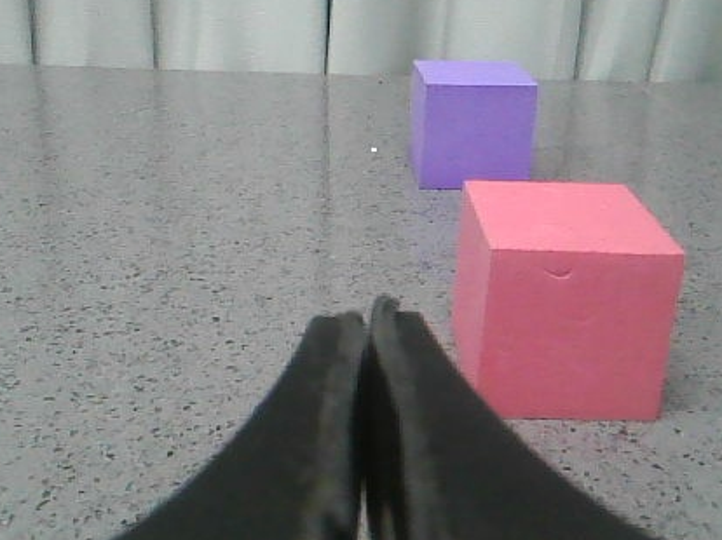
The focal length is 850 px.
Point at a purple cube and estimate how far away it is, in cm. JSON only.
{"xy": [473, 110], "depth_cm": 45.5}
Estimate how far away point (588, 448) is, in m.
0.263
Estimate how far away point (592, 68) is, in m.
0.739
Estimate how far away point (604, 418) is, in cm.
27.7
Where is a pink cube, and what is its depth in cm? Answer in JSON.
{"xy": [569, 270], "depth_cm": 25.7}
